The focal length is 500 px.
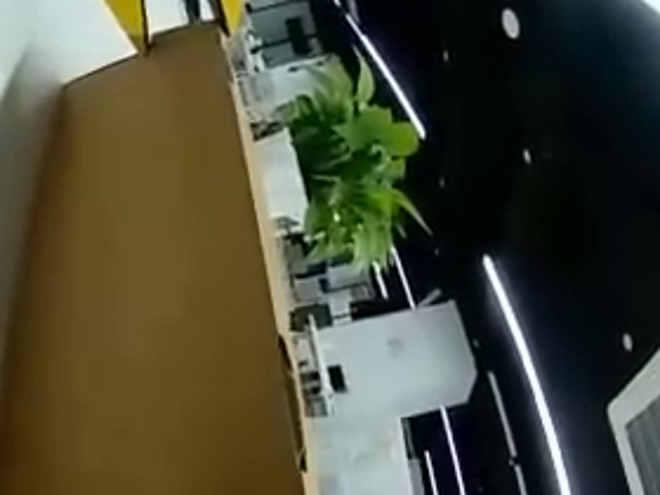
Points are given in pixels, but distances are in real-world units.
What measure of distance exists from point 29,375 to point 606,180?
3.025 m

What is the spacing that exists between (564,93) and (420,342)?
9.871ft

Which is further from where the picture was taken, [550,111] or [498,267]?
[498,267]

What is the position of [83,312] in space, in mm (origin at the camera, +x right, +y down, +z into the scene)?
(-84, 21, 154)

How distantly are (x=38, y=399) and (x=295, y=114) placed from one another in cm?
76.6

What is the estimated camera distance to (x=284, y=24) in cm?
535.0

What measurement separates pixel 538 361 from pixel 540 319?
363mm

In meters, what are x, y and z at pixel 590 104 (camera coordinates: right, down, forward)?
(1.542, -0.871, 2.534)

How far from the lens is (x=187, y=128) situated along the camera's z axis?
0.677 feet

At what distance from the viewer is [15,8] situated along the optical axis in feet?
0.714

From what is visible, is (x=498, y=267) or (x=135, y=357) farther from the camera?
(x=498, y=267)

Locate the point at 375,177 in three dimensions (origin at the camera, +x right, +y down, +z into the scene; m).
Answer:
(0.079, -0.116, 0.825)

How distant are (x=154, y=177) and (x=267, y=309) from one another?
3.29 inches

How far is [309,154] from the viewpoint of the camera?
80.8 centimetres

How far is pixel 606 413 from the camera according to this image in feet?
8.859

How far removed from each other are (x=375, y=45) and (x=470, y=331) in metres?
3.220

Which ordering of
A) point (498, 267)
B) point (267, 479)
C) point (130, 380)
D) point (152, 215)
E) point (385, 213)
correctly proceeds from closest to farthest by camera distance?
point (267, 479)
point (130, 380)
point (152, 215)
point (385, 213)
point (498, 267)

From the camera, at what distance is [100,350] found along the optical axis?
0.144 metres

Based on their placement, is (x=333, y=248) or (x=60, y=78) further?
(x=333, y=248)

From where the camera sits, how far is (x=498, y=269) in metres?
4.238

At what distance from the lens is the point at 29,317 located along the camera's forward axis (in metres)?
0.158

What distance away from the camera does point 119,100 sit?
23.3 centimetres

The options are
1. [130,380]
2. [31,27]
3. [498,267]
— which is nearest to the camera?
[130,380]
